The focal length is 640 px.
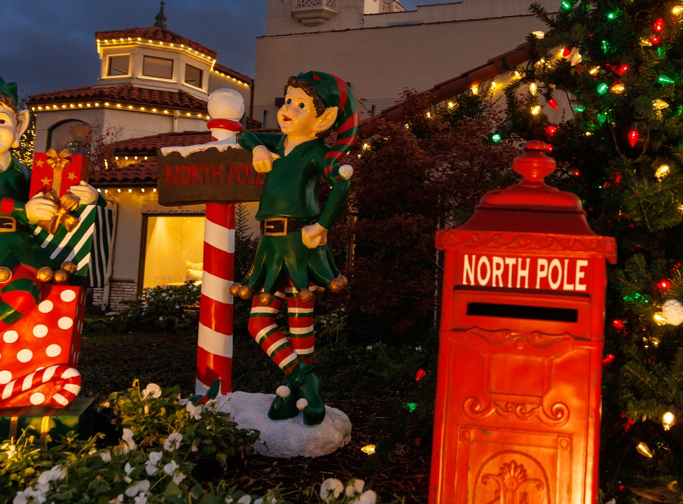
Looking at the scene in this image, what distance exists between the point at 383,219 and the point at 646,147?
4500 mm

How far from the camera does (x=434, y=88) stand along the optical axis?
8796 mm

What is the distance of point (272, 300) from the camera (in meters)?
4.51

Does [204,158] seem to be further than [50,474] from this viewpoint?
Yes

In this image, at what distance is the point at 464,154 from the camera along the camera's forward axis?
705 cm

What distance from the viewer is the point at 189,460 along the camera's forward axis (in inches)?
157

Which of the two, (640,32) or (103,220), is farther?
(103,220)

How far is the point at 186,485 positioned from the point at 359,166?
196 inches

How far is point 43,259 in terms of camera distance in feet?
13.6

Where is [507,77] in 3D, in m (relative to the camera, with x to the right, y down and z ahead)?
(2.25, -2.36, 8.31)

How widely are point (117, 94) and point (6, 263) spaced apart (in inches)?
526

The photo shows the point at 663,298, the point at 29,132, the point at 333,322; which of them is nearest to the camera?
the point at 663,298

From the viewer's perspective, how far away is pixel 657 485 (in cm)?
332

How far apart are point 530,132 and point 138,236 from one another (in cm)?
1172

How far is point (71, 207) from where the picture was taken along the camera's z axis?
418 centimetres

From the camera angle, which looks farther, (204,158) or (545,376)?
(204,158)

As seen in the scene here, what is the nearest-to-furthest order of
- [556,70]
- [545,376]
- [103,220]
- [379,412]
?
[545,376]
[556,70]
[103,220]
[379,412]

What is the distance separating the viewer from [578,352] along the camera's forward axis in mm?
2075

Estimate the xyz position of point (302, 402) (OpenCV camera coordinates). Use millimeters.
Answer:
(-230, 982, 4416)

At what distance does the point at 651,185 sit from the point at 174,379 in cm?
535

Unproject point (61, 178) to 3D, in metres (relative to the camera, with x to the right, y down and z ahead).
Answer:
(-1.69, -0.47, 4.20)

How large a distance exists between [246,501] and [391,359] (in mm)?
4604

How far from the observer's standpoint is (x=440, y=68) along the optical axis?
47.4ft
